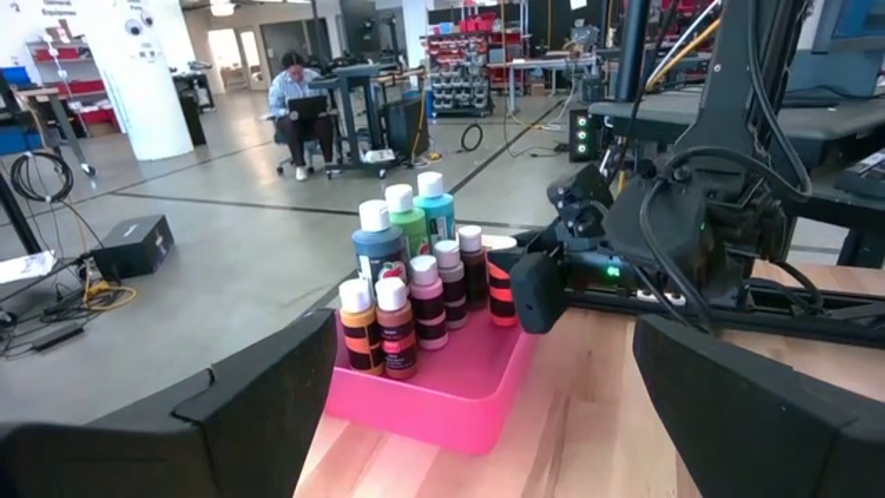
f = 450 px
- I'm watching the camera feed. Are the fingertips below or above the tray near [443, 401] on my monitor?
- Above
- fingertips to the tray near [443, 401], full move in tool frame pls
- Left: 1.3 centimetres, down: 16.1 centimetres, forward: 17.7 centimetres
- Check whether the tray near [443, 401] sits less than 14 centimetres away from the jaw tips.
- No
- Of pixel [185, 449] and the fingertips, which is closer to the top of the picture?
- The fingertips
